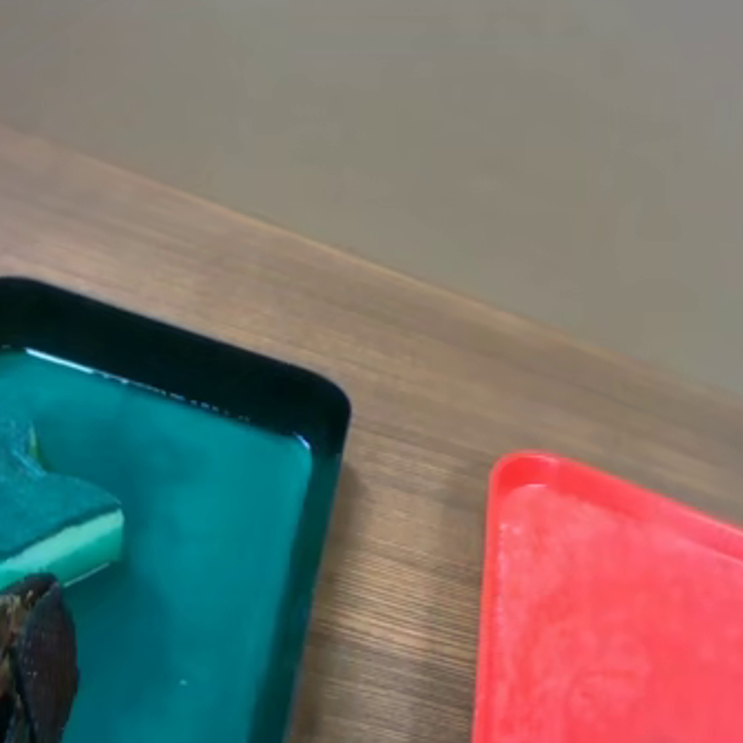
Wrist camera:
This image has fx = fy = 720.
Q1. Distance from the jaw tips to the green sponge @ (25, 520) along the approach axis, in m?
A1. Close to 0.123 m.

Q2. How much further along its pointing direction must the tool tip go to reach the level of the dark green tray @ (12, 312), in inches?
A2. That'd be 9.8 in.

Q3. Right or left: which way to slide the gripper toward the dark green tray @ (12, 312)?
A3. Left, no doubt.

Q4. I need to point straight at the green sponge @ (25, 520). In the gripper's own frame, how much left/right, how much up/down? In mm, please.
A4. To line the gripper up with the green sponge @ (25, 520) in its own frame, it should move 139 mm to the left and 85 mm down.

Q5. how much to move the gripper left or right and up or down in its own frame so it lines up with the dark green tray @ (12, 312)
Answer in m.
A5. To line the gripper up with the dark green tray @ (12, 312) in its own frame, it should move 0.204 m to the left and 0.061 m down.

